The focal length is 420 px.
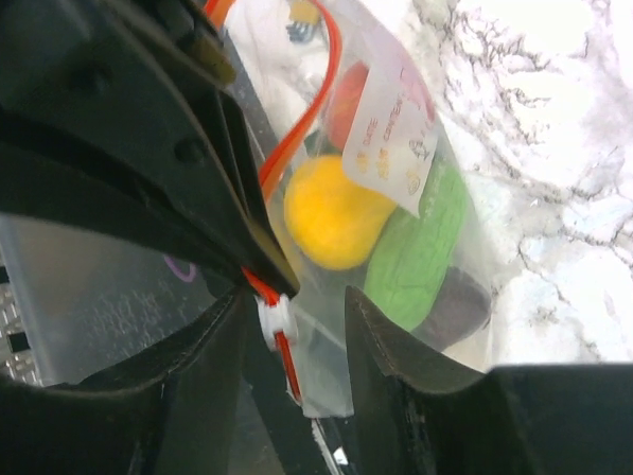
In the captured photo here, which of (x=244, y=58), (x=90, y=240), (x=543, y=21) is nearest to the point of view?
(x=543, y=21)

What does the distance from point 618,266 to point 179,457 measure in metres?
0.328

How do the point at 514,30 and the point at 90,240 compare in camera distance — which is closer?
the point at 514,30

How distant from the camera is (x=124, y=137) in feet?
0.289

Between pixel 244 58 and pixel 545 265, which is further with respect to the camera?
pixel 244 58

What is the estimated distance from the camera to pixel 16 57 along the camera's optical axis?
0.214ft

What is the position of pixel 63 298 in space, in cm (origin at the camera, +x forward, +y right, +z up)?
(59.8, -37.0, -8.9)

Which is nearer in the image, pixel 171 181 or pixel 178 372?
pixel 178 372

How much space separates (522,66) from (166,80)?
0.317 meters

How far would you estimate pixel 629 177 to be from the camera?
0.955 ft

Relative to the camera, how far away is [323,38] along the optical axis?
0.393 meters

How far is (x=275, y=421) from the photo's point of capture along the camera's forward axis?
433mm

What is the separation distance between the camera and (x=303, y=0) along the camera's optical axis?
1.312 ft

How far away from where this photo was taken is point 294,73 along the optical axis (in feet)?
1.351

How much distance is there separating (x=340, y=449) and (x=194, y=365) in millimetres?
369

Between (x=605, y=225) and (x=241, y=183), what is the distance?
0.903ft

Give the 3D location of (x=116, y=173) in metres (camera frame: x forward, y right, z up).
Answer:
(0.101, -0.049, 0.016)

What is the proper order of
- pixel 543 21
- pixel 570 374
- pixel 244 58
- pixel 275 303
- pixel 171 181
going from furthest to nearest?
1. pixel 244 58
2. pixel 543 21
3. pixel 275 303
4. pixel 171 181
5. pixel 570 374

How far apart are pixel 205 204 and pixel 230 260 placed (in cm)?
2.7

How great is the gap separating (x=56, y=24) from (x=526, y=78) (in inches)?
13.26

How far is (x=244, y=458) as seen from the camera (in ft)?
1.486

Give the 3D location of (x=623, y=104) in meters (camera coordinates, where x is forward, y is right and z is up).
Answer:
(0.291, 0.215, 0.093)

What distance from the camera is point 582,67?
0.302 metres
